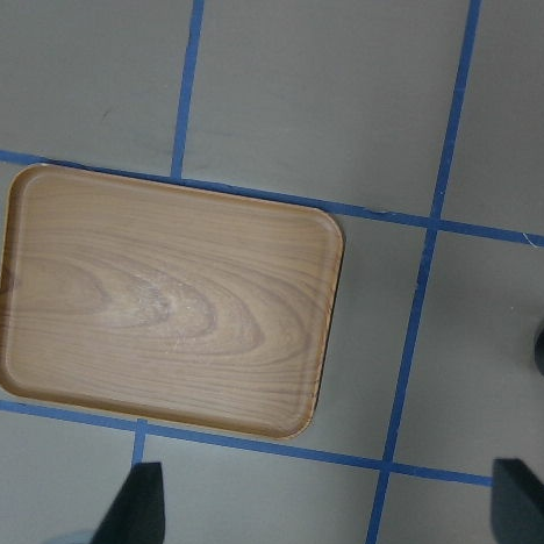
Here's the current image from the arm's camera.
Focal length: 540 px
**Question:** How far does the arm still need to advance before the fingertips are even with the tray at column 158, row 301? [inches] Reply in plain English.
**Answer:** Ignoring sideways offset, the tray at column 158, row 301 is ahead of the fingertips along the tool axis by 13.9 in.

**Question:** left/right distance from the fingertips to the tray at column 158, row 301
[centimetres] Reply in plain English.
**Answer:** To be in line with the tray at column 158, row 301, the fingertips should slide 13.2 cm left.

